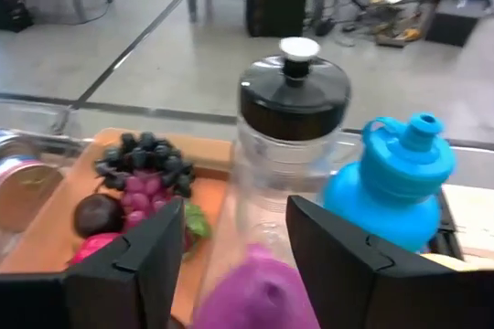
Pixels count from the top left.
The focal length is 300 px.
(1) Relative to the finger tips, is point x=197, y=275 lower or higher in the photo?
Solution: Lower
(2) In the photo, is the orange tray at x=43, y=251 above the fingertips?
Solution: No
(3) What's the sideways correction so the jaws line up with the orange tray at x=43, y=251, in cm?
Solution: left: 18.5
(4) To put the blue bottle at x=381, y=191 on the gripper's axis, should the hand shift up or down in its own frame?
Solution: down
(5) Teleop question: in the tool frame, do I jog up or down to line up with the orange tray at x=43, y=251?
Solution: down
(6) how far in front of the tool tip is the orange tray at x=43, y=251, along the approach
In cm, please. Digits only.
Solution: 15.4
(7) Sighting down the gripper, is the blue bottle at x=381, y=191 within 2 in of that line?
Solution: No
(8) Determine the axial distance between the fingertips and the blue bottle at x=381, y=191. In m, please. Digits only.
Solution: 0.070
